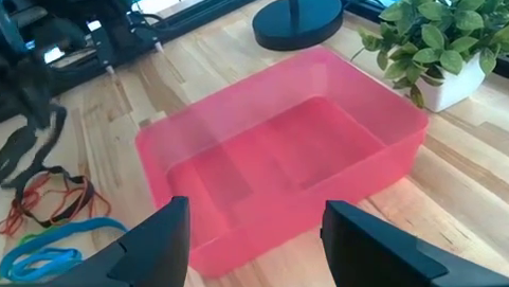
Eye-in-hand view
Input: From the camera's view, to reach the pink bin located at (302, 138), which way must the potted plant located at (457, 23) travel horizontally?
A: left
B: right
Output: A: left
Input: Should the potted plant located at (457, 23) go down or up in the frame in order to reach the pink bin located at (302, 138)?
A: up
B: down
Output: B: down
